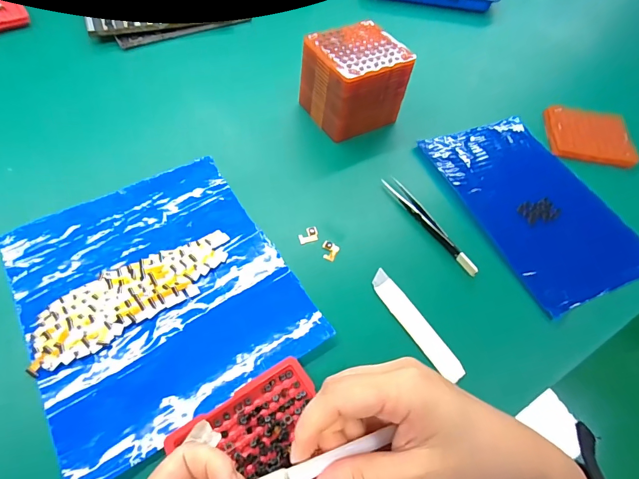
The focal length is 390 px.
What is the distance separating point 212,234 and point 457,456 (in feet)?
0.831

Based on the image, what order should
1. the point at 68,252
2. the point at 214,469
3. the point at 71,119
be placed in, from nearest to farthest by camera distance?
the point at 214,469, the point at 68,252, the point at 71,119

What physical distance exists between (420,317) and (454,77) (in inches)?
15.30

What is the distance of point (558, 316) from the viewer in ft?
1.084

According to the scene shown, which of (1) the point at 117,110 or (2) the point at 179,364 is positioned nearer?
(2) the point at 179,364

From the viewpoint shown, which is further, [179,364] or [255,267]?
[255,267]

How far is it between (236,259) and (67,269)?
5.43 inches

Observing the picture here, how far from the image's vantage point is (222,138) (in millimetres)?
421

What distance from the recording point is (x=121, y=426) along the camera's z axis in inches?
10.40

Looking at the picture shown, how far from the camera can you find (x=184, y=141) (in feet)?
1.375

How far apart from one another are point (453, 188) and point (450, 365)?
0.184 metres

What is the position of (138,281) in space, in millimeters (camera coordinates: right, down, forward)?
(-146, 34, 320)

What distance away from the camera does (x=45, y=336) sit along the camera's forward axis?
0.289 meters

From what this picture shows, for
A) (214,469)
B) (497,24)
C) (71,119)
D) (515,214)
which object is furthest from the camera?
(497,24)

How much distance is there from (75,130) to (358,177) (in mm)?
315

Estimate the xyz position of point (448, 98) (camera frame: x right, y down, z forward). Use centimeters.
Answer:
(17.5, -19.1, 53.6)

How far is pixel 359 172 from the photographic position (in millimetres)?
408

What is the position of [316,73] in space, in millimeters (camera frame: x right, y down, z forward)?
(-3, -174, 412)

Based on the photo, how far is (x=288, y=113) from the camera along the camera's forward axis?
456 mm

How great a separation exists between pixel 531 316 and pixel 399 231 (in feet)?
0.433

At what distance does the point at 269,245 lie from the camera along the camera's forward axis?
35.0 cm

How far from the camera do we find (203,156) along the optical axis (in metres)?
0.402
